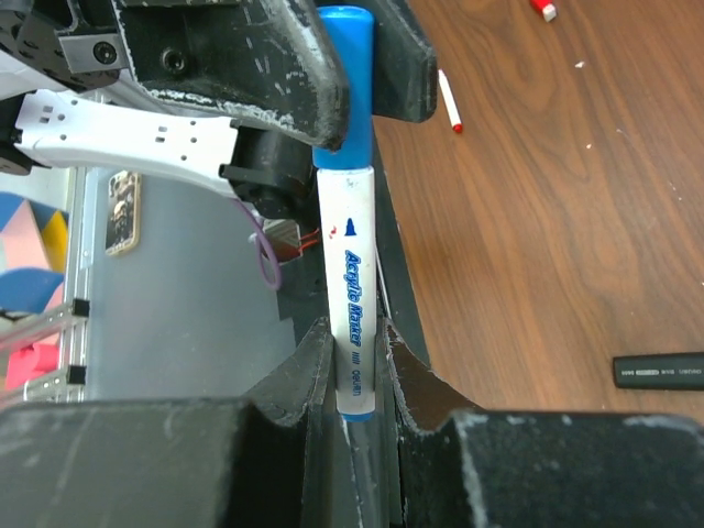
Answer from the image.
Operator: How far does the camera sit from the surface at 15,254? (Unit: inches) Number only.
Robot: 69.4
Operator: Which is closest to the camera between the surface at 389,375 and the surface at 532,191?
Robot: surface at 389,375
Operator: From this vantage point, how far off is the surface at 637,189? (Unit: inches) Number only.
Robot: 14.1
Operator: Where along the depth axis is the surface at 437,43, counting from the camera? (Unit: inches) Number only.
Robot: 19.6
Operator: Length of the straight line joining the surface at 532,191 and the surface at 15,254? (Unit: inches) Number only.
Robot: 82.2
